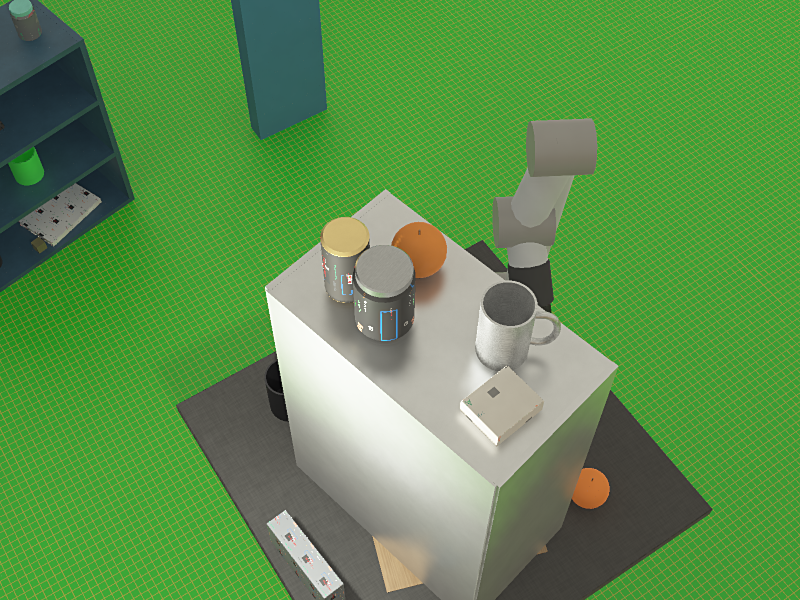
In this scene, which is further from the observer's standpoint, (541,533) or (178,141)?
(178,141)

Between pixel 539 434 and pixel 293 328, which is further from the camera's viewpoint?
pixel 293 328

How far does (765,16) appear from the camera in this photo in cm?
394.5

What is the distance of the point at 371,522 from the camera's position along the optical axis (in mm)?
1922

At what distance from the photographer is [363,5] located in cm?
396.4

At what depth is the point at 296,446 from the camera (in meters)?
1.965

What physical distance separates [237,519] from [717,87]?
219.6 cm

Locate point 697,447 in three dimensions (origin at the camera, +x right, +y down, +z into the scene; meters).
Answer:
(0.825, 0.409, 3.009)

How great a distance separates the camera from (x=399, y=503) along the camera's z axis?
1729mm

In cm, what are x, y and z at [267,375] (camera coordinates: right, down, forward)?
(-25.0, 14.2, 204.6)

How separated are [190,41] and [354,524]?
2.388 m

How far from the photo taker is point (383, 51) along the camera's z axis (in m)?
3.837

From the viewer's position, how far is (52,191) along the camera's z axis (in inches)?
125.22

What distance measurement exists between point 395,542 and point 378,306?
24.62 inches

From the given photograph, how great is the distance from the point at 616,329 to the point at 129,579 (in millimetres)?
1539

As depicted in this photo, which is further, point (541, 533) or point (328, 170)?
point (328, 170)

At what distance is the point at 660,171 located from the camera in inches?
139.62
